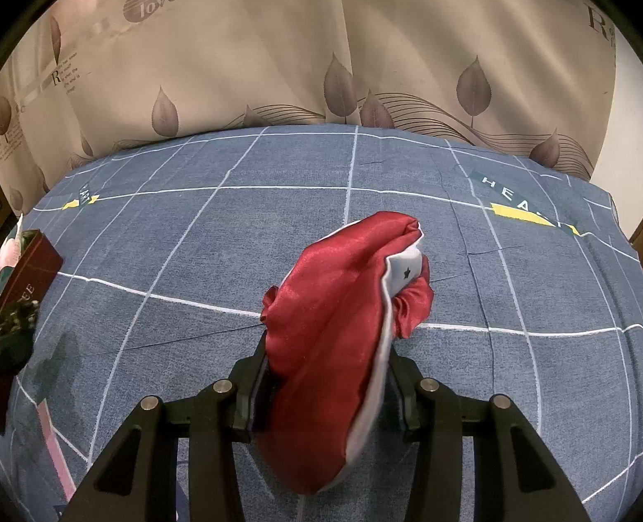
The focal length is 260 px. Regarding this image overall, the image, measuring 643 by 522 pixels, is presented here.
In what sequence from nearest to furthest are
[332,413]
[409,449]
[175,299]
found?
[332,413]
[409,449]
[175,299]

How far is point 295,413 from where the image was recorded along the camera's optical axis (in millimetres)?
68

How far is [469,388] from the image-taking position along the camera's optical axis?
98mm

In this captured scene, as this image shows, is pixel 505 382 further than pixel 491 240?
No

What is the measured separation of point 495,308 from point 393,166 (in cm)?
16.2

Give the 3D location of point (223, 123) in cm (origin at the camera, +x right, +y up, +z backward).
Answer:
(-14.2, 20.1, -31.3)

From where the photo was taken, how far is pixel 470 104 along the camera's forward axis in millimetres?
254

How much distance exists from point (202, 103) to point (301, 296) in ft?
1.165

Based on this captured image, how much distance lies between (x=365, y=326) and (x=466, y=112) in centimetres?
35.4

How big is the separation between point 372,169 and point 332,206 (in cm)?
6.9

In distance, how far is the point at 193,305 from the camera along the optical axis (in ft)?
0.445

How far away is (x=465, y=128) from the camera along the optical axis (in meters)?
0.285

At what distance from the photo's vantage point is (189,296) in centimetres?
14.0

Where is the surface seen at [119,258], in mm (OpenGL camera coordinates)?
(-171, 5, -166)

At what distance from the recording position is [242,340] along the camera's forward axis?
0.121 metres

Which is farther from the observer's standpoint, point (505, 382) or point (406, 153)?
point (406, 153)

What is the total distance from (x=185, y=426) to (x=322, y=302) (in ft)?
0.207

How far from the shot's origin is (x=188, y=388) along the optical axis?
4.02 inches

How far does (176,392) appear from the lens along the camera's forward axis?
100 millimetres

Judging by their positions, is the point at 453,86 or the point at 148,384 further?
the point at 453,86

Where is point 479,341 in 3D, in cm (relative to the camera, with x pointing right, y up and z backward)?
(8.6, -4.2, -11.4)

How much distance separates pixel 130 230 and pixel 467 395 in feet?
0.921

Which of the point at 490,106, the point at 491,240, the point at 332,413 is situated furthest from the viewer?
the point at 490,106
